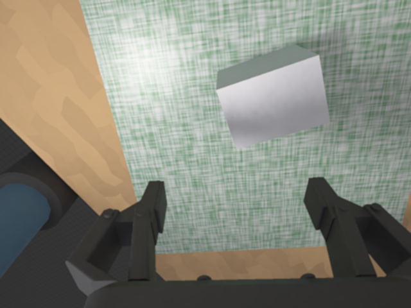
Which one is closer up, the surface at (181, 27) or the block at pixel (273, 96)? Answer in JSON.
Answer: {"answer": "block at pixel (273, 96)"}
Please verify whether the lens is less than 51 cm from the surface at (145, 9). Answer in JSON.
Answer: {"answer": true}
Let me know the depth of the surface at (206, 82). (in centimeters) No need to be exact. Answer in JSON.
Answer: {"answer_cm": 28}
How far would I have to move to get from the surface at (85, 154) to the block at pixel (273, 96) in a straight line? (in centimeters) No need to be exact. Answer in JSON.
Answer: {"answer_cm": 23}
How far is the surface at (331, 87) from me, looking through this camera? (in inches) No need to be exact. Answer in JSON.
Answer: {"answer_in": 11}
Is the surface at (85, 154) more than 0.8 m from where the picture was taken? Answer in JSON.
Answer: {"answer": false}
